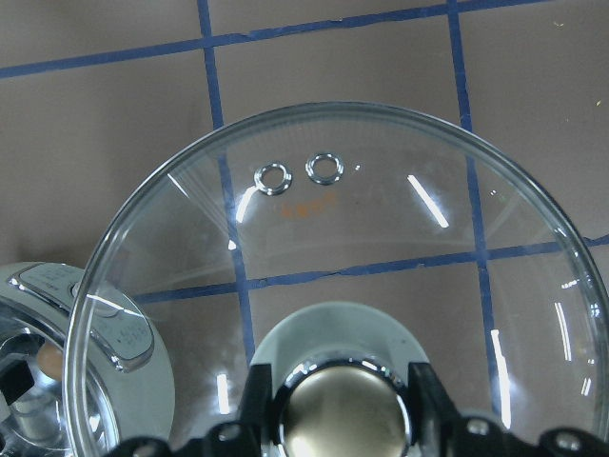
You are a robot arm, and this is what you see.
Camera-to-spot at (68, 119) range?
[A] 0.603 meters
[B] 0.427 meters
B

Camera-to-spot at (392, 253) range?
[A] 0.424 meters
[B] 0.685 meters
A

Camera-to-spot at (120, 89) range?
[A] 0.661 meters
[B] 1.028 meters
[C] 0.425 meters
C

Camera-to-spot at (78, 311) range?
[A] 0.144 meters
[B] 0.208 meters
B

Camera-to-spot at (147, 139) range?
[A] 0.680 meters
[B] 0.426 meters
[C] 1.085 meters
B

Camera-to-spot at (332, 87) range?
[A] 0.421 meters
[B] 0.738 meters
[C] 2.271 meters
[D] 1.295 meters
A

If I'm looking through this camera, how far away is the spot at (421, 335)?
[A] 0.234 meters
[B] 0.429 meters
B

